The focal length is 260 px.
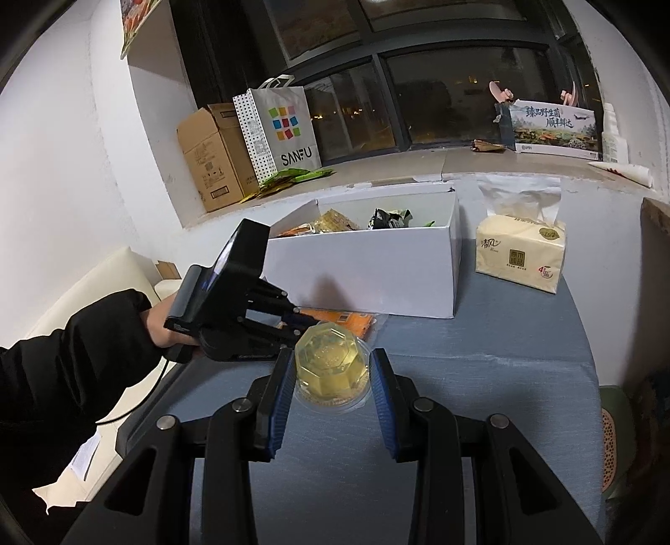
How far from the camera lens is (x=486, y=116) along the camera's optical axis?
0.637 m

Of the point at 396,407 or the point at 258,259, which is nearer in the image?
the point at 396,407

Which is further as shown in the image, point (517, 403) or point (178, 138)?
point (178, 138)

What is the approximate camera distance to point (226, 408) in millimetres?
70

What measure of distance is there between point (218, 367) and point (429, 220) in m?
0.419

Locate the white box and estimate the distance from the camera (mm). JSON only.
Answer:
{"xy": [367, 272], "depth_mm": 305}

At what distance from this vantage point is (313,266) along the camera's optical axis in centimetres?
34.0

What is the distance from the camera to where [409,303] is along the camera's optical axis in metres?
0.304

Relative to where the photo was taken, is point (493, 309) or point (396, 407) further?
point (493, 309)

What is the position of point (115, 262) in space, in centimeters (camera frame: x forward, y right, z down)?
(93.8, -106.1, -13.9)

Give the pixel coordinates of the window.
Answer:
(419, 62)

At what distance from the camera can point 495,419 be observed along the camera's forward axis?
0.062 metres

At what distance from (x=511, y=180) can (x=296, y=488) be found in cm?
41.2

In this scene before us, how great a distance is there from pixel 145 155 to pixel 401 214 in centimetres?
98.5

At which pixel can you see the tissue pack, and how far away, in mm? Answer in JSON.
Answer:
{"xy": [521, 255], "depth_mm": 268}

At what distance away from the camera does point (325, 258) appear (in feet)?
1.061

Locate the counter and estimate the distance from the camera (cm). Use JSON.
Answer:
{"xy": [502, 336], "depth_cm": 24.0}

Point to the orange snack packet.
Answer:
(347, 321)

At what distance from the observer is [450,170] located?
42.0 cm

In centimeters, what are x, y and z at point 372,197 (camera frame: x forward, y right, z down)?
(45.8, 7.9, -17.4)

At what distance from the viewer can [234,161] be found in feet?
2.553

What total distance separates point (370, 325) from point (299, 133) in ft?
2.985
